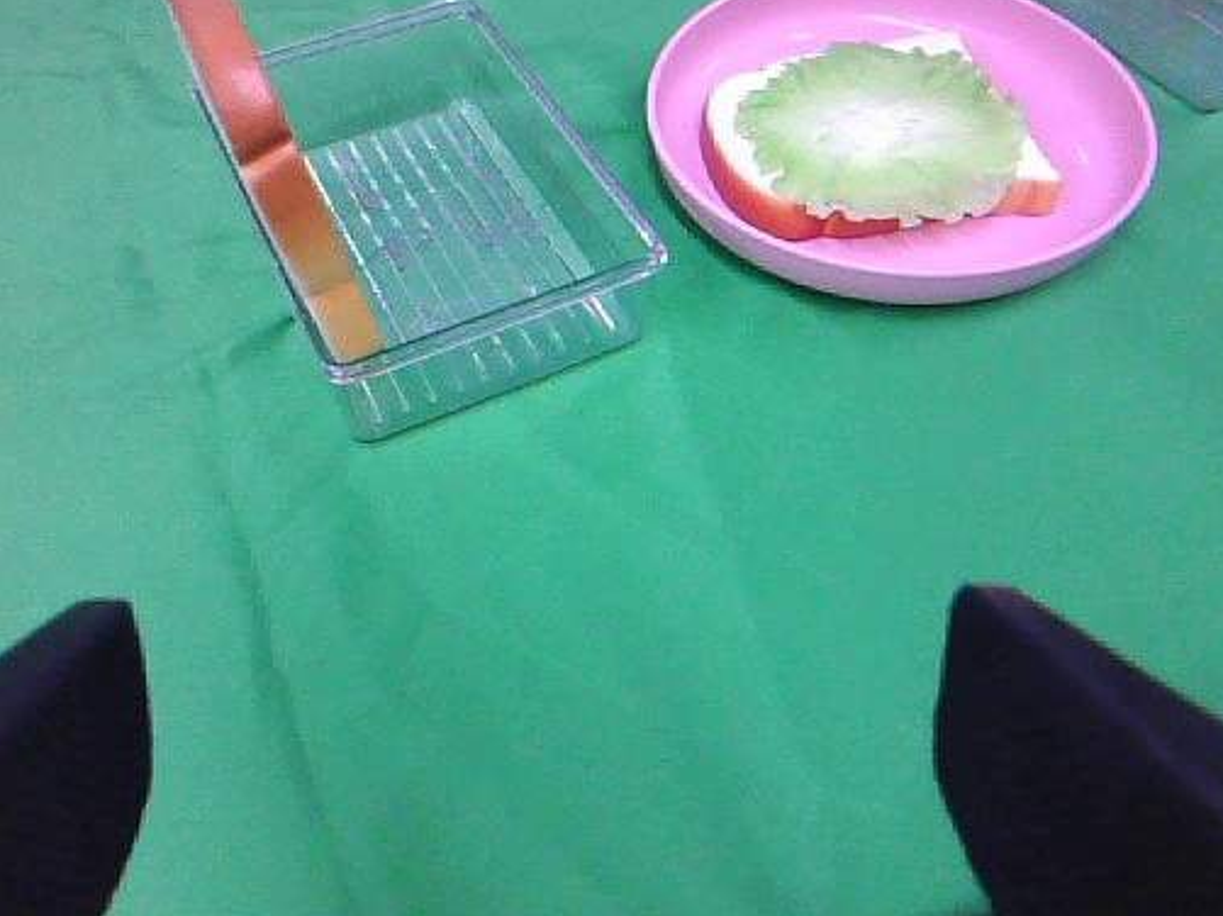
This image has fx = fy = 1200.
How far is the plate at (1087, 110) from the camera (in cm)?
49.4
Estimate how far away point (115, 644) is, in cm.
11.2
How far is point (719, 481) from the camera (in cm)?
43.0
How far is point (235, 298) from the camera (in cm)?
49.6
